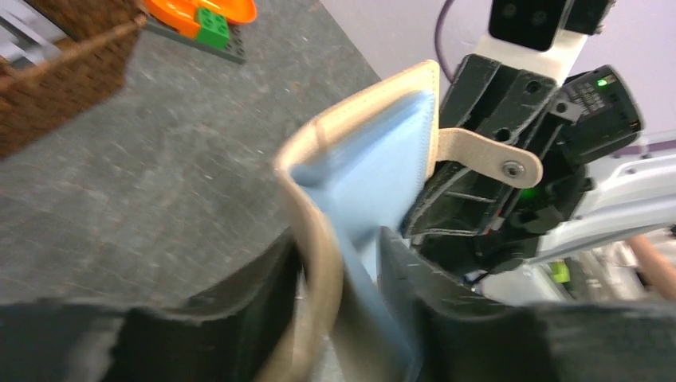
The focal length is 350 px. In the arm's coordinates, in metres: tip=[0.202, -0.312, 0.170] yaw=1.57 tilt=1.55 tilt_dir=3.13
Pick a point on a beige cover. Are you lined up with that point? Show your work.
Beige cover: at (456, 145)
Spot straight below the gripper: (195, 324)
Offset right in the image ~ 0.037 m
Offset up in the image ~ 0.044 m
Image right, in the arm's axes = (cos(yaw), sin(yaw)) = (cos(1.57), sin(1.57)) = (0.001, 1.000)
Image up, in the arm's axes = (-sin(yaw), cos(yaw)) = (-1.000, 0.001)
Move = offset right * image right + offset up * image up = 0.037 * (0.001, 1.000) + 0.044 * (-1.000, 0.001) = (-0.044, 0.037) m
New position = tip + move = (0.202, -0.312) + (-0.044, 0.037) = (0.158, -0.275) m
Length of the move = sqrt((-0.044)**2 + 0.037**2) = 0.057 m
Lined up (within 0.02 m)? 0.057 >= 0.02, so no
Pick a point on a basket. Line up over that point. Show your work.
Basket: at (50, 91)
Spot straight below the gripper: (195, 324)
Offset right in the image ~ -0.134 m
Offset up in the image ~ 0.091 m
Image right, in the arm's axes = (cos(yaw), sin(yaw)) = (cos(1.57), sin(1.57)) = (0.001, 1.000)
Image up, in the arm's axes = (-sin(yaw), cos(yaw)) = (-1.000, 0.001)
Move = offset right * image right + offset up * image up = -0.134 * (0.001, 1.000) + 0.091 * (-1.000, 0.001) = (-0.091, -0.134) m
New position = tip + move = (0.202, -0.312) + (-0.091, -0.134) = (0.111, -0.446) m
Length of the move = sqrt((-0.091)**2 + (-0.134)**2) = 0.162 m
Lined up already (within 0.02 m)? 0.162 >= 0.02, so no
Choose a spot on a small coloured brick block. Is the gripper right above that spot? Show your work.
Small coloured brick block: at (214, 33)
Spot straight below the gripper: (195, 324)
Offset right in the image ~ -0.068 m, ignoring height (the point only appears right of the landing spot because of the viewpoint)
Offset up in the image ~ 0.276 m
Image right, in the arm's axes = (cos(yaw), sin(yaw)) = (cos(1.57), sin(1.57)) = (0.001, 1.000)
Image up, in the arm's axes = (-sin(yaw), cos(yaw)) = (-1.000, 0.001)
Move = offset right * image right + offset up * image up = -0.068 * (0.001, 1.000) + 0.276 * (-1.000, 0.001) = (-0.276, -0.068) m
New position = tip + move = (0.202, -0.312) + (-0.276, -0.068) = (-0.074, -0.380) m
Length of the move = sqrt((-0.276)**2 + (-0.068)**2) = 0.284 m
Lined up (within 0.02 m)? 0.284 >= 0.02, so no
